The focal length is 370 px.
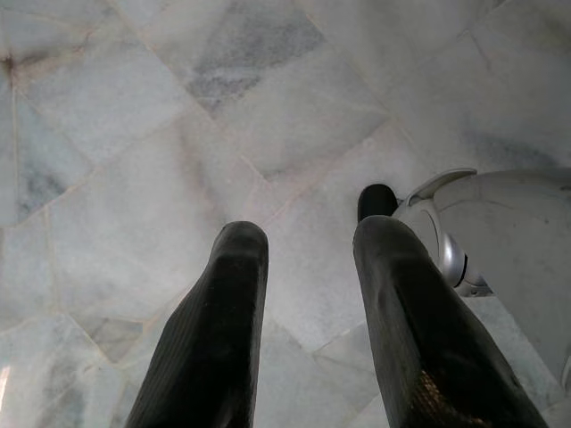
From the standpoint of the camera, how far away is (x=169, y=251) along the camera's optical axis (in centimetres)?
67.5

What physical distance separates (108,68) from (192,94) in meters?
0.166

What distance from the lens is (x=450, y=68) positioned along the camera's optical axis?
63.1 cm

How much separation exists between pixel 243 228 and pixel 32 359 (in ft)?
2.687

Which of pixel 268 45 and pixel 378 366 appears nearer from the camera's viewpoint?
pixel 378 366

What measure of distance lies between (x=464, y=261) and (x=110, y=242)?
61.9 cm

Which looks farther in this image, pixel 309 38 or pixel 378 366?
pixel 309 38

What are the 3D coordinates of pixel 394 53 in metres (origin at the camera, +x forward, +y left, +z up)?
(0.636, -0.187, 0.279)

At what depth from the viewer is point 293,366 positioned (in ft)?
2.180

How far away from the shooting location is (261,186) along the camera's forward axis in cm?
65.8

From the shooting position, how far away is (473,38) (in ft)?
2.062

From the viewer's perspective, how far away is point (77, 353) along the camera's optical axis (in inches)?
27.19

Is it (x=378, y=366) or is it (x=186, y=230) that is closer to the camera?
(x=378, y=366)

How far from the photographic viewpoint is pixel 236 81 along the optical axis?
25.64 inches

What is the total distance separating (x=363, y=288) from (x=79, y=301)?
29.24 inches

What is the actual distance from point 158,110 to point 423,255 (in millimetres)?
673

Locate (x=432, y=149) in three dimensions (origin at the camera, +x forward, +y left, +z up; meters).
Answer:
(0.636, -0.253, 0.111)

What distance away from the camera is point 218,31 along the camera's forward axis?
654mm

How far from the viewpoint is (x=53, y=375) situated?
694 millimetres

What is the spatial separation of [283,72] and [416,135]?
0.855 ft

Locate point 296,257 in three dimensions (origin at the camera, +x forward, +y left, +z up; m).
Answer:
(0.659, -0.015, -0.081)
